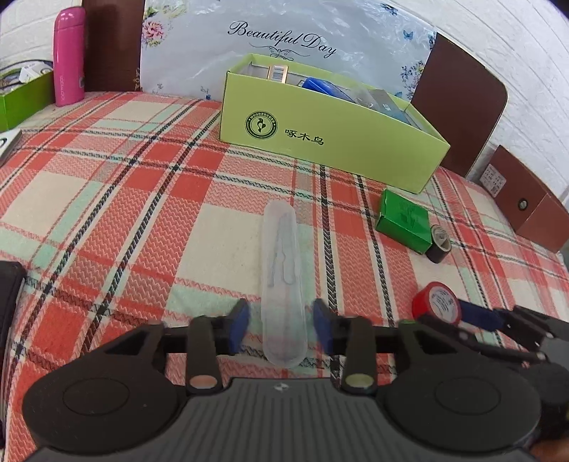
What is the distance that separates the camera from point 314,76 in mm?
359

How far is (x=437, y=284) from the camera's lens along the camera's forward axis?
20.3 centimetres

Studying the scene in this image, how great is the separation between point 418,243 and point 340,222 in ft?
0.285

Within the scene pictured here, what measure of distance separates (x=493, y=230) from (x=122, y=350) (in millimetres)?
503

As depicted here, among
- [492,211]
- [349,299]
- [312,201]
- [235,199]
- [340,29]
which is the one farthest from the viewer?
[492,211]

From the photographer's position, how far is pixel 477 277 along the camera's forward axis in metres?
0.259

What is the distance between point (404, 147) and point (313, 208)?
0.146 meters

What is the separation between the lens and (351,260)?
0.221 meters

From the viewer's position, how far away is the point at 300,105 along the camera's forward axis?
0.841 feet

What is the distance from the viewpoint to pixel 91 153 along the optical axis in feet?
0.767

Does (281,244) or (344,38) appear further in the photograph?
(344,38)

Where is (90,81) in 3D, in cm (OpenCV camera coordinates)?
(-38.6, -32.3, 35.7)

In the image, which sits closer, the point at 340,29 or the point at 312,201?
the point at 312,201

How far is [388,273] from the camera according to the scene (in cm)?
22.3

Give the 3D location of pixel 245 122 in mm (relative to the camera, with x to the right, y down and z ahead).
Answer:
(-40, -133, 276)

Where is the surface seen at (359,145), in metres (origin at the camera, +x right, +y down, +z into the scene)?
(0.092, -0.112, 0.288)

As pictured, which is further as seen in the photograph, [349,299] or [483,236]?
[483,236]

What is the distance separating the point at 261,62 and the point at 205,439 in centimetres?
44.3

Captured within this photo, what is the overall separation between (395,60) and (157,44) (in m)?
0.405

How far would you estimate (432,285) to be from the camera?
0.202 m

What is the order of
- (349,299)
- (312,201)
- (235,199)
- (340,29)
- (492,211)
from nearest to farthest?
(349,299)
(235,199)
(312,201)
(340,29)
(492,211)

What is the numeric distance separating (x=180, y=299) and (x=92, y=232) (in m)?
0.098

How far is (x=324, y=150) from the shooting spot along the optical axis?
299mm
